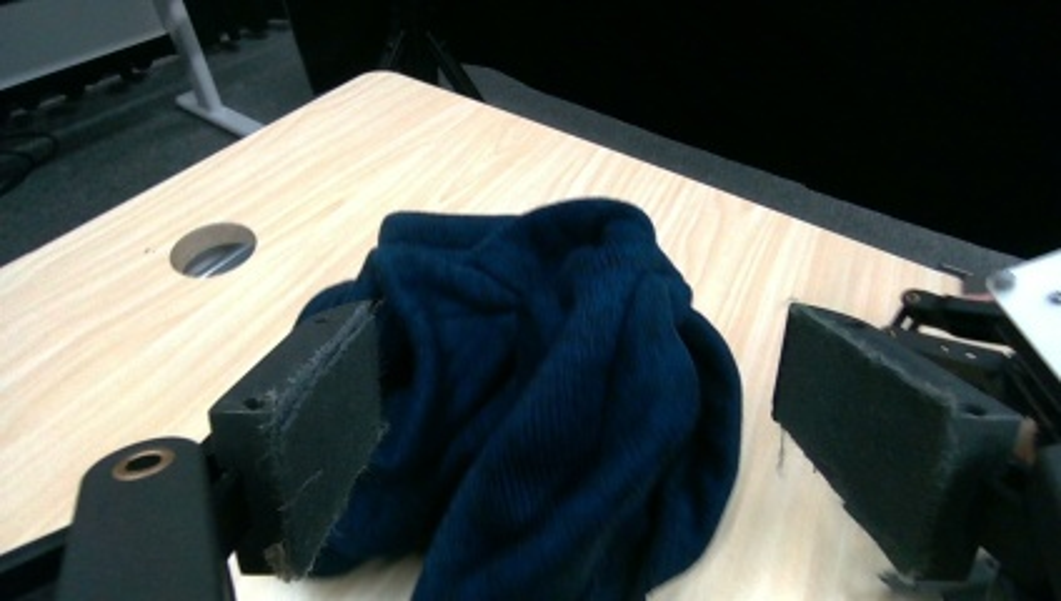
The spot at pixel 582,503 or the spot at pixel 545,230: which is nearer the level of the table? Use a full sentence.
Of the spot at pixel 582,503 and the spot at pixel 545,230, the spot at pixel 582,503 is lower.
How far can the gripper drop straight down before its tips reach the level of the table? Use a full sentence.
The tool tip's height over the table is 0.155 m.
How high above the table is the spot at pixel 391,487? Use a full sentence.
The spot at pixel 391,487 is 0.048 m above the table.
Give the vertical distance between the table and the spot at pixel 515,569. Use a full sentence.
Relative to the table, the height of the spot at pixel 515,569 is 0.068 m.
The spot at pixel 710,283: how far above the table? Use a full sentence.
The spot at pixel 710,283 is 0.000 m above the table.
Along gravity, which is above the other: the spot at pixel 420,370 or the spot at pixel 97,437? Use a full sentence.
The one that's higher is the spot at pixel 420,370.
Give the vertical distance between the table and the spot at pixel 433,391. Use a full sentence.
Measured up from the table, the spot at pixel 433,391 is at 0.078 m.
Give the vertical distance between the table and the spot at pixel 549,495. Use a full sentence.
The spot at pixel 549,495 is 0.084 m above the table.
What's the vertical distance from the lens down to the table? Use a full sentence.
The camera is 0.244 m above the table.
